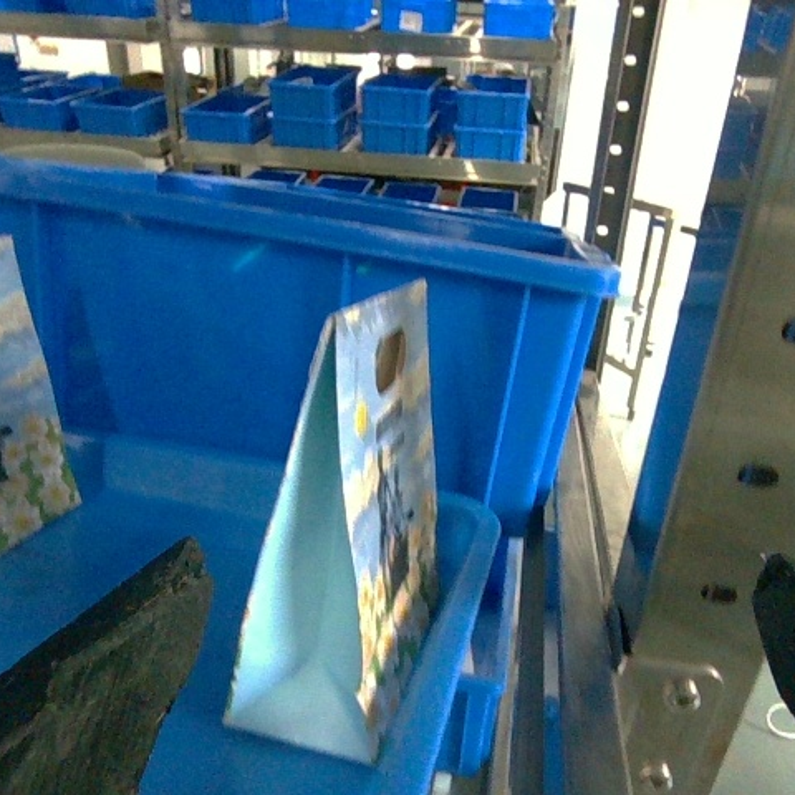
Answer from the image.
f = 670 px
Prompt: How big is the sideways gap from the hand to the steel upright post at pixel (775, 381), and which way?
Options: right by 3.7 in | left by 3.7 in
Response: right by 3.7 in

Prompt: If the hand keeps moving straight where it points, how far until the fingertips are level with the steel upright post at pixel (775, 381)?
Options: 8.3 in | 16.8 in | 2.0 in | 4.1 in
Response: 4.1 in

